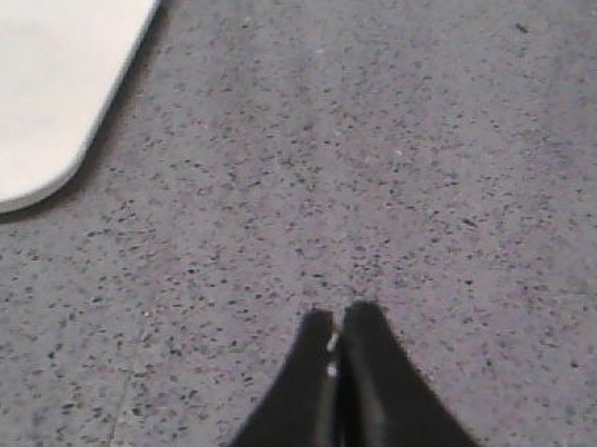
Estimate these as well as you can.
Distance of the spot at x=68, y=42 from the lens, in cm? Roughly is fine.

Roughly 41 cm

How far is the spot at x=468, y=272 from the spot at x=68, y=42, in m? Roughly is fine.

Roughly 0.25 m

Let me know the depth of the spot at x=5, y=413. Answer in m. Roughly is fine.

Roughly 0.26 m

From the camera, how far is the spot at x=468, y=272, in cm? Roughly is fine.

Roughly 31 cm

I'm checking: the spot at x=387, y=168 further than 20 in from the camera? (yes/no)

No

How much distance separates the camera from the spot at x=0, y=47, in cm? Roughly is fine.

Roughly 40 cm

